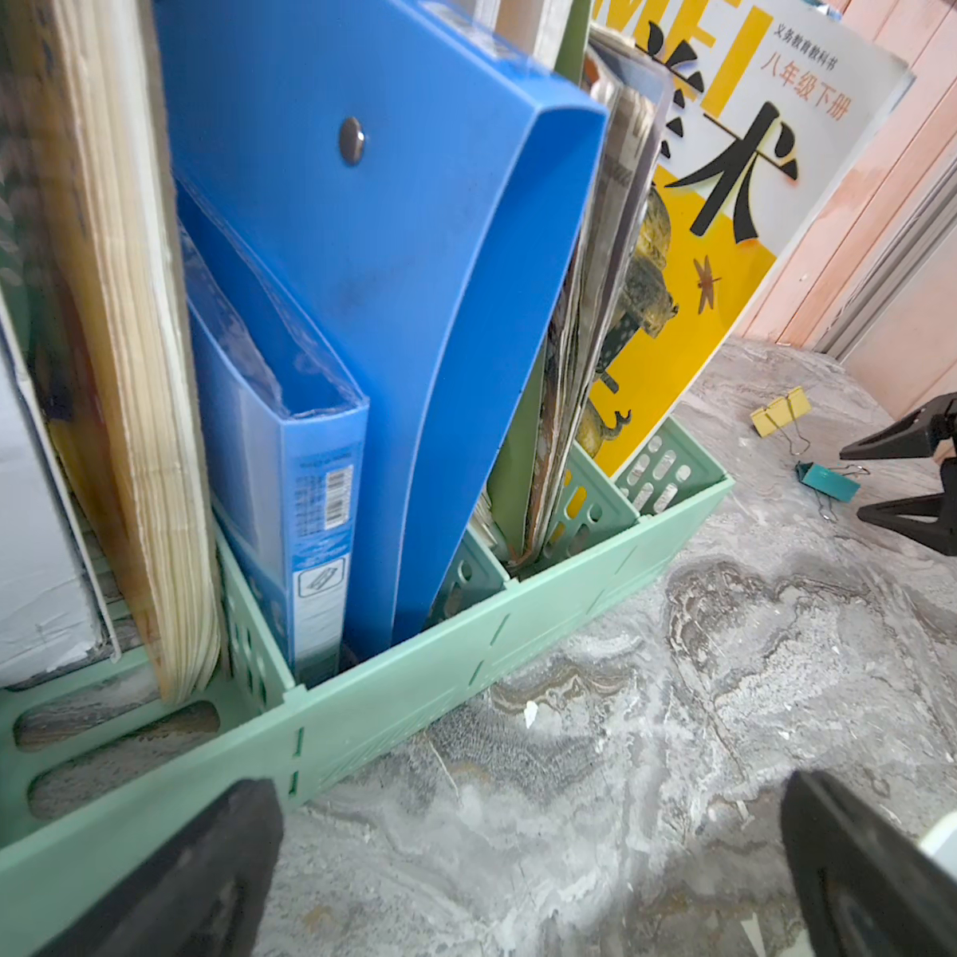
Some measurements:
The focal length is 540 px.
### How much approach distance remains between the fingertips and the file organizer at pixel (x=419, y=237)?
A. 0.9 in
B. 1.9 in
B

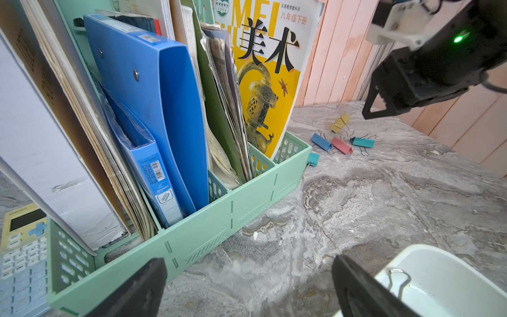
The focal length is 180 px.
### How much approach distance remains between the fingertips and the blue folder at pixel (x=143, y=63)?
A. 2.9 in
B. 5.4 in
A

